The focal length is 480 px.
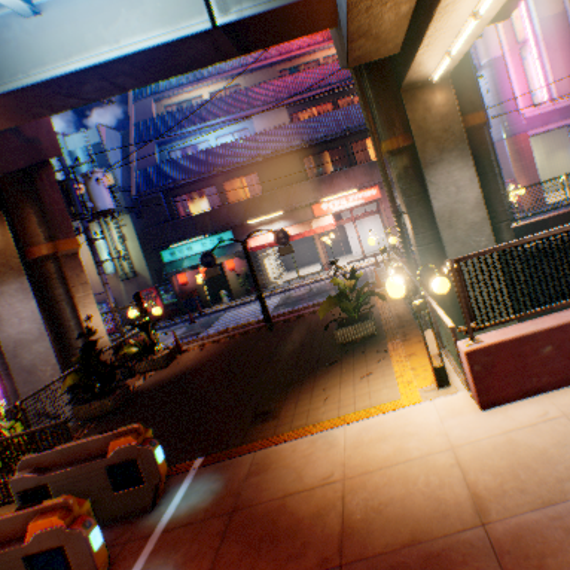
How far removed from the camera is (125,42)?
9.96 metres

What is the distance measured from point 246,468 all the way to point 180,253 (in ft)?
74.4

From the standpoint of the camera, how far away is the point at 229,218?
1081 inches

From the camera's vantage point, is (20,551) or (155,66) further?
(155,66)

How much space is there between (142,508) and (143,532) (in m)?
0.53

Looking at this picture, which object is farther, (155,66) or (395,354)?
(155,66)

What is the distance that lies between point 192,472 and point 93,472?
4.90 ft

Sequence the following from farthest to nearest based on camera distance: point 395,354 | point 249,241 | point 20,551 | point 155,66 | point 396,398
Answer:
point 249,241 → point 155,66 → point 395,354 → point 396,398 → point 20,551

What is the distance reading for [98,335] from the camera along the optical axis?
17.2 metres

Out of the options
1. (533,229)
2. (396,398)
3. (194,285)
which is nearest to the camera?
(396,398)

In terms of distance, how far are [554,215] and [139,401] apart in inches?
584

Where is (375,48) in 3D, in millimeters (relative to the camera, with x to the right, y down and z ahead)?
(2226, -5758, 10869)

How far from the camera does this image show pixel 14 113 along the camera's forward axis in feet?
38.8

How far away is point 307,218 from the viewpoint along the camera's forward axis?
27911 millimetres

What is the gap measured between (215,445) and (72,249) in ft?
34.5

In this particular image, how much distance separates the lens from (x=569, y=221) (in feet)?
52.3

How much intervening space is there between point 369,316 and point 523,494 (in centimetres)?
754

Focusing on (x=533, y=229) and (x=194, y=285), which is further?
(x=194, y=285)

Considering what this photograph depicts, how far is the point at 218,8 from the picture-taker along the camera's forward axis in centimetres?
957

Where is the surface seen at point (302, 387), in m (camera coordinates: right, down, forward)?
(0.46, 2.11, 10.30)

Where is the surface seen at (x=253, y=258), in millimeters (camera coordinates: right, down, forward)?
(-1656, -1744, 29121)

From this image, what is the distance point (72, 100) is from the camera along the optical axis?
467 inches

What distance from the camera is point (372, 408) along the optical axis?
8.12m
